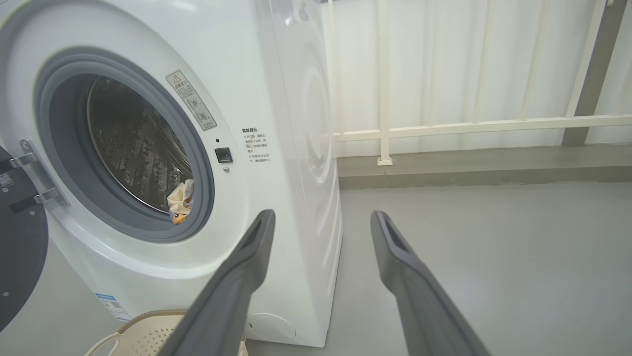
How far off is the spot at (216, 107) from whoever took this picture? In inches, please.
13.0

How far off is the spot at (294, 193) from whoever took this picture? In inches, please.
14.3

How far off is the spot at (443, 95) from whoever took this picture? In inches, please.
43.9

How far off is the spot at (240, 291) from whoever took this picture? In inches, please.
3.0

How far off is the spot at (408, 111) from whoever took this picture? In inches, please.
46.3

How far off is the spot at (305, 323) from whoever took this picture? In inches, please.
19.7

